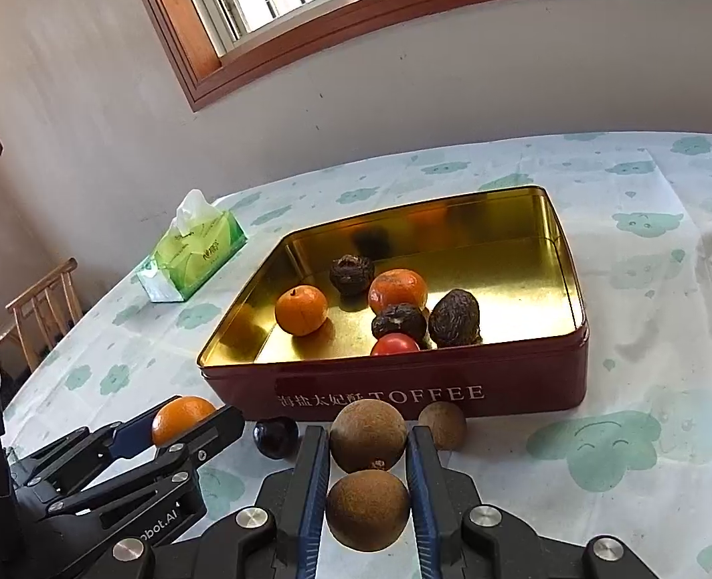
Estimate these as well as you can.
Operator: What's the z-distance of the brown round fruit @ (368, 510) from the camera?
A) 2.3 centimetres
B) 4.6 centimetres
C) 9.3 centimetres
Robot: C
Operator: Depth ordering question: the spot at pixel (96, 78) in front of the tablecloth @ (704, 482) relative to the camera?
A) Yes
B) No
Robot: B
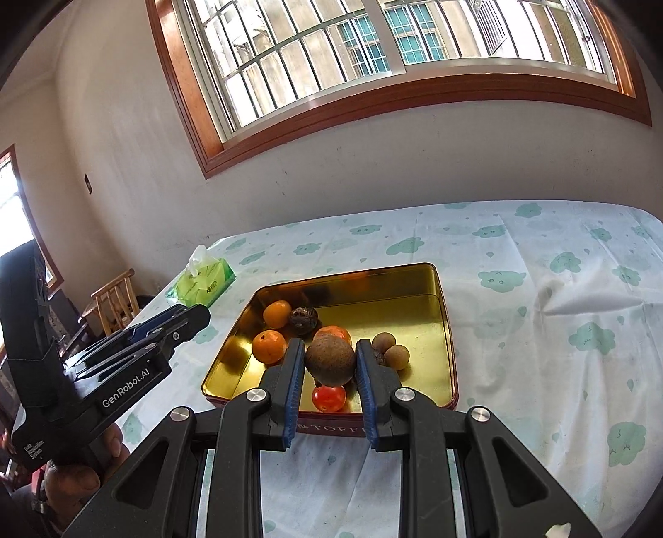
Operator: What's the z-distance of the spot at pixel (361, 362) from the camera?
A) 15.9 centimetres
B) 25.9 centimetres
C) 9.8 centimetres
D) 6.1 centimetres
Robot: C
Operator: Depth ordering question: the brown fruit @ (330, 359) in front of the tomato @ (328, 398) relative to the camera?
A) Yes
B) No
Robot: A
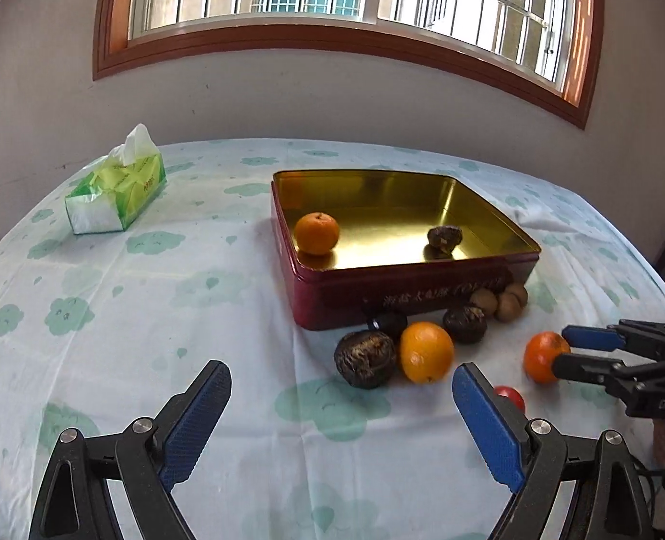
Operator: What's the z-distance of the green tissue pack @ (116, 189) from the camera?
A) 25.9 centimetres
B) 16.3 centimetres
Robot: A
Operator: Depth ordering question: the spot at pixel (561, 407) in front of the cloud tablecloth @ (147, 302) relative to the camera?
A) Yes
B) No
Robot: A
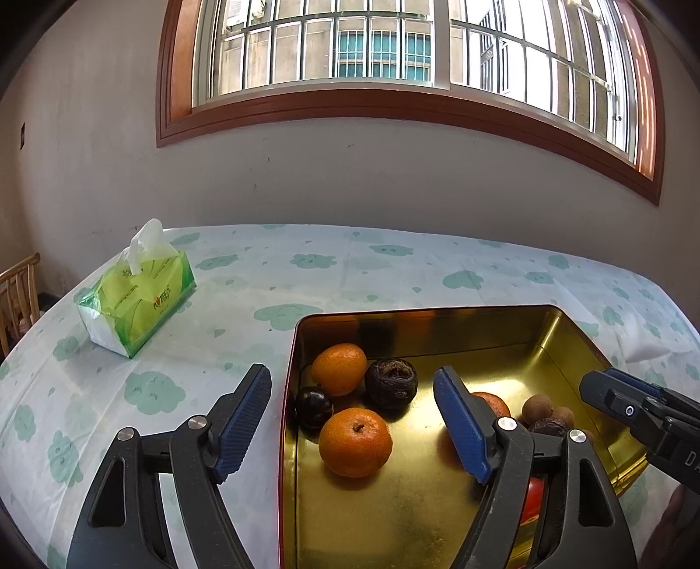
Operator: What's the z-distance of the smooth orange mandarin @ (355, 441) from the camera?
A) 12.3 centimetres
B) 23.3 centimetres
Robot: A
